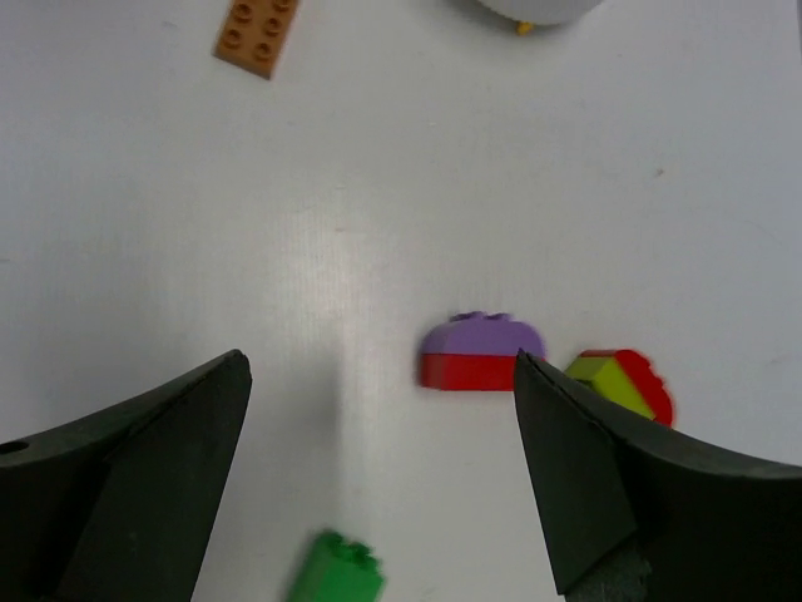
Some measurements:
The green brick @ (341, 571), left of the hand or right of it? Hmm, left.
